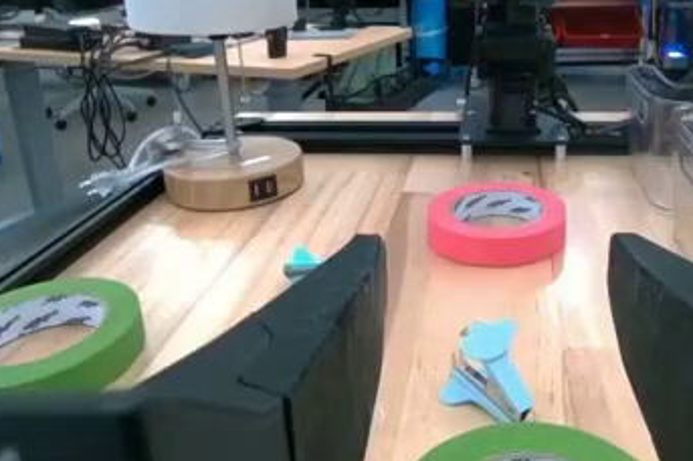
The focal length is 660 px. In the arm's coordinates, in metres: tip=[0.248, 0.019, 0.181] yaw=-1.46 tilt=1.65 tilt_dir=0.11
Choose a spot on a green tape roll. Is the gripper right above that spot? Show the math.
Green tape roll: at (95, 302)
Going straight down, the gripper lands: below the picture
Gap right in the picture ≈ -0.244 m
Gap up in the picture ≈ 0.290 m
Picture right, in the arm's axes = (cos(yaw), sin(yaw)) = (cos(-1.46), sin(-1.46)) = (0.111, -0.994)
Picture up, in the arm's axes = (-sin(yaw), cos(yaw)) = (0.994, 0.111)
Move = gap right * picture right + gap up * picture up = -0.244 * (0.111, -0.994) + 0.290 * (0.994, 0.111) = (0.261, 0.275) m
Target = tip + move = (0.248, 0.019) + (0.261, 0.275) = (0.509, 0.294) m
Distance to move = sqrt(0.261^2 + 0.275^2) = 0.379 m
Lined up (within 0.02 m)? 0.379 >= 0.02, so no
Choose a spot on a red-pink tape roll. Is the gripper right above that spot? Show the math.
Red-pink tape roll: at (475, 245)
Going straight down, the gripper lands: below the picture
Gap right in the picture ≈ 0.011 m
Gap up in the picture ≈ 0.374 m
Picture right, in the arm's axes = (cos(yaw), sin(yaw)) = (cos(-1.46), sin(-1.46)) = (0.111, -0.994)
Picture up, in the arm's axes = (-sin(yaw), cos(yaw)) = (0.994, 0.111)
Move = gap right * picture right + gap up * picture up = 0.011 * (0.111, -0.994) + 0.374 * (0.994, 0.111) = (0.373, 0.031) m
Target = tip + move = (0.248, 0.019) + (0.373, 0.031) = (0.621, 0.050) m
Distance to move = sqrt(0.373^2 + 0.031^2) = 0.374 m
Lined up (within 0.02 m)? 0.374 >= 0.02, so no
